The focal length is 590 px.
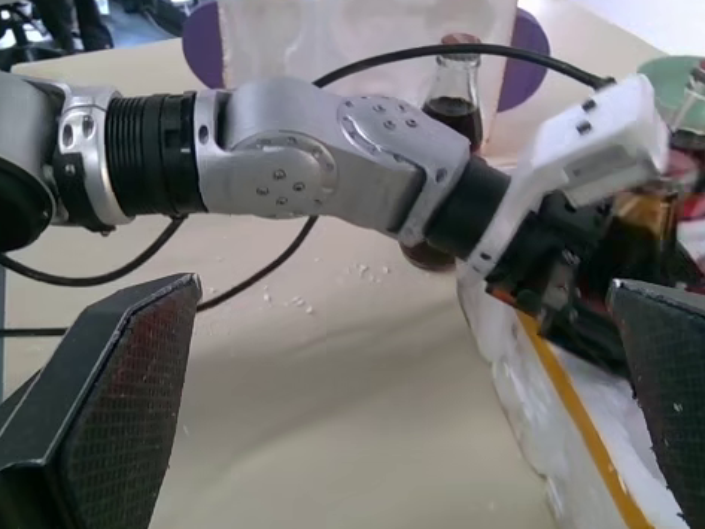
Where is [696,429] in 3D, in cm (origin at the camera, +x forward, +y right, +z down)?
(8.0, 4.6, 2.2)

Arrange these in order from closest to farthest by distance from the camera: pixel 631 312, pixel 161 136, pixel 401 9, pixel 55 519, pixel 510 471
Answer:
1. pixel 55 519
2. pixel 631 312
3. pixel 161 136
4. pixel 510 471
5. pixel 401 9

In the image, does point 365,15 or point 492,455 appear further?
point 365,15

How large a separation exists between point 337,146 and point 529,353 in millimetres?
152

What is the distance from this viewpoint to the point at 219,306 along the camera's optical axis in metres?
0.439

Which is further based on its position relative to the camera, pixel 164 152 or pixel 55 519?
pixel 164 152

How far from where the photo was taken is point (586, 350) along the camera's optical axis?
11.53 inches

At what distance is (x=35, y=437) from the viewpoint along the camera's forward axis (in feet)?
0.187

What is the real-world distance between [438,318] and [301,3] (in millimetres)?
282

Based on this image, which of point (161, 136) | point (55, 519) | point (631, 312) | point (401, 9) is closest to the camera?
point (55, 519)

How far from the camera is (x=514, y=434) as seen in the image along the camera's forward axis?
0.361 metres

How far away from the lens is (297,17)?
0.493 metres

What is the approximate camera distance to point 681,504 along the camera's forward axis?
8.3cm

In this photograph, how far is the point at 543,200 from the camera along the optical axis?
0.268m

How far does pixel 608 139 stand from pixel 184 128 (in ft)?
0.579

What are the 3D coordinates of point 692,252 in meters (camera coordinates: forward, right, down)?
(0.359, 0.203, -0.007)

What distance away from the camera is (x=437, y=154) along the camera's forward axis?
27.5 cm

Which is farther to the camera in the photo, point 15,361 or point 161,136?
point 15,361

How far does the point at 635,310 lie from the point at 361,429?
292mm

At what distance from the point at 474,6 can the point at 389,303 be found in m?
0.257

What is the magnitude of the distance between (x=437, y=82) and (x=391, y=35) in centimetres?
12.9

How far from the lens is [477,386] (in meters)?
0.395

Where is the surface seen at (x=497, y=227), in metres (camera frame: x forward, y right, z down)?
(0.278, 0.067, -0.017)
